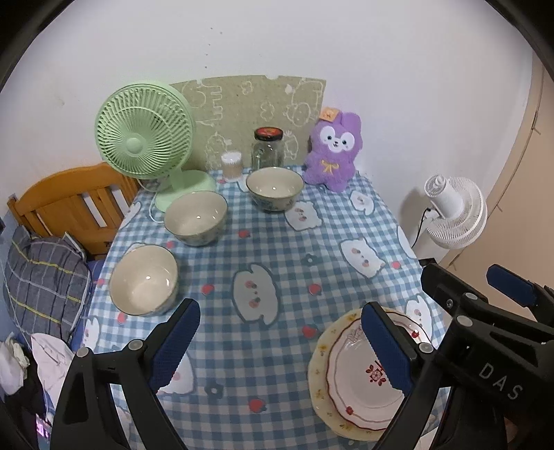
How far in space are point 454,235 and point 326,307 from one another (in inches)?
22.69

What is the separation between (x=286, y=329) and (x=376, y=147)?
0.599m

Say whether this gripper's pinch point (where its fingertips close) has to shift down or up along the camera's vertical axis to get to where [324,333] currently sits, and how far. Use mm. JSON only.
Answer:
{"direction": "down", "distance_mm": 92}

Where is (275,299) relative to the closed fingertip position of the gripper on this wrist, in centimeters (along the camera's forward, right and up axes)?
(21.5, -0.7, -6.1)

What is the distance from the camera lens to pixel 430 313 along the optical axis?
325 millimetres

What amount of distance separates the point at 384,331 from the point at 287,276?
0.965 ft

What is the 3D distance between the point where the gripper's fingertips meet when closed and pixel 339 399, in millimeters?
193

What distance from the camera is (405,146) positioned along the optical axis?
581mm

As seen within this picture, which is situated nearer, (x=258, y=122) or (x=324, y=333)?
(x=324, y=333)

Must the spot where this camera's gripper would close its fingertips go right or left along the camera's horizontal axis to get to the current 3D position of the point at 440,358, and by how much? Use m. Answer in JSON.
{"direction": "right", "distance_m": 0.060}

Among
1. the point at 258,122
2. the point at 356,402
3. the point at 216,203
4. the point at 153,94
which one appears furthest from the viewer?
the point at 258,122

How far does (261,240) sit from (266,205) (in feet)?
0.239

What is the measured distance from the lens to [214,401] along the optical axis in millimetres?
229

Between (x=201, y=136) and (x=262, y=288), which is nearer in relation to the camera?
(x=262, y=288)

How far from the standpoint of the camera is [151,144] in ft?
0.962

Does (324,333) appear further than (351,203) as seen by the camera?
No

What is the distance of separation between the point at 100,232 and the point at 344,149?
949 millimetres

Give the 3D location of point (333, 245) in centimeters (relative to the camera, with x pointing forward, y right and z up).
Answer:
(42.6, 11.0, -0.8)

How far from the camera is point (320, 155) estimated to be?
503 millimetres

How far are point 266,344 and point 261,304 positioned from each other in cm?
6.9

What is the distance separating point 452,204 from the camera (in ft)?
1.750

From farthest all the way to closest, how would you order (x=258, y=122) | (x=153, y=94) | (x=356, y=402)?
(x=258, y=122) > (x=153, y=94) > (x=356, y=402)

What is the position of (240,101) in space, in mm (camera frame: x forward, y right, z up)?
(450, -100, 356)

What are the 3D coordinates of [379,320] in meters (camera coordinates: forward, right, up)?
(0.091, 0.049, -0.038)

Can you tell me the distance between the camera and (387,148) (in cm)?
59.0

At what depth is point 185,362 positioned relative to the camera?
0.262m

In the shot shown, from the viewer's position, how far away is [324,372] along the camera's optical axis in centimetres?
23.2
